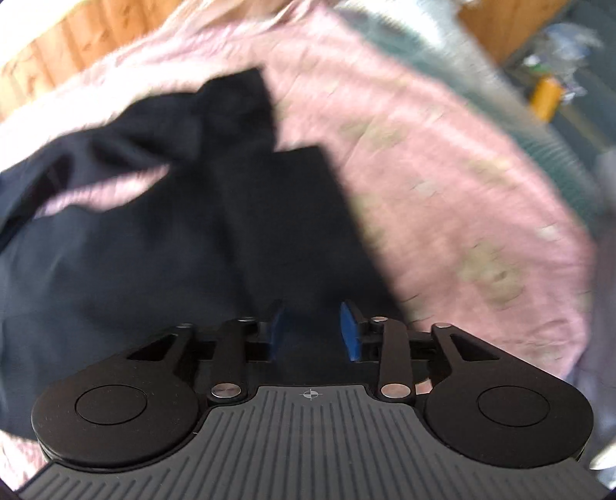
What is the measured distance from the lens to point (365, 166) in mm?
286

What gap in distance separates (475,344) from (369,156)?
0.253 metres

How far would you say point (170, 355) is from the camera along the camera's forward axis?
0.228 ft

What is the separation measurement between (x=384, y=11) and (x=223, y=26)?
1.191 feet

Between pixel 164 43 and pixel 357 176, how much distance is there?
1.824ft

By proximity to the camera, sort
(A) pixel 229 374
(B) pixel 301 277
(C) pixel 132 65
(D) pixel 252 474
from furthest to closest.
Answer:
1. (C) pixel 132 65
2. (B) pixel 301 277
3. (A) pixel 229 374
4. (D) pixel 252 474

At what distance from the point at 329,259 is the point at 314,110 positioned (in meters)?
0.219

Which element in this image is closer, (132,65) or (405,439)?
(405,439)

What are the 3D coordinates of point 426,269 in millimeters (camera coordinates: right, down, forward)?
(91, 17, 225)

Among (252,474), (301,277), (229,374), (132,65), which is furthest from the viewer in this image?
(132,65)

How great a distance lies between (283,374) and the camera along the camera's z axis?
168 mm

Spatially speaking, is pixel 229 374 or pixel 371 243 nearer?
pixel 229 374

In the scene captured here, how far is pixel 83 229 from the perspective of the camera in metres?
0.233

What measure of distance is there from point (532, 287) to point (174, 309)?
30.7 cm

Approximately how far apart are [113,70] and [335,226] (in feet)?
2.083

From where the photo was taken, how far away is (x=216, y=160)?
27.9 centimetres

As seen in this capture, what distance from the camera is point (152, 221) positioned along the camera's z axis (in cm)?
23.9

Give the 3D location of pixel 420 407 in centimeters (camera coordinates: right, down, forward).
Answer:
(2.4, 3.6, 5.5)

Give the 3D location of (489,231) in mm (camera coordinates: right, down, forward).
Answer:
(164, -16, 237)

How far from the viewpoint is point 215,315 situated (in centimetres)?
20.3

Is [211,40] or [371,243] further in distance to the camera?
[211,40]

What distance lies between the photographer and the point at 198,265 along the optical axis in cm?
22.0

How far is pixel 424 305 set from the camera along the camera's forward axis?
0.206 m
